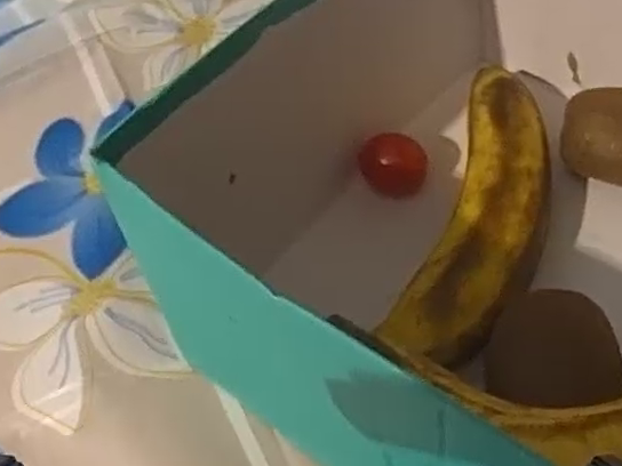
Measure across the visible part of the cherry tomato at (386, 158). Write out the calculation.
Actual size ≈ 3.0 cm
Endpoints: (366, 141), (422, 189)
Apparent size = √((422 − 366)² + (189 − 141)²) = 74 px
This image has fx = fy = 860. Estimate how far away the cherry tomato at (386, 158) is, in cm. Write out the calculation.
Depth = focal length × actual size / apparent size = 860 × 3.0 / 74 = 34.9 cm
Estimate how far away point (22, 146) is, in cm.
41.3
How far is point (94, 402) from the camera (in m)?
0.318
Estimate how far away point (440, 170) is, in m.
0.360
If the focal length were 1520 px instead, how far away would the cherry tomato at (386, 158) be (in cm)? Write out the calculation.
Depth = focal length × actual size / apparent size = 1520 × 3.0 / 74 = 61.6 cm
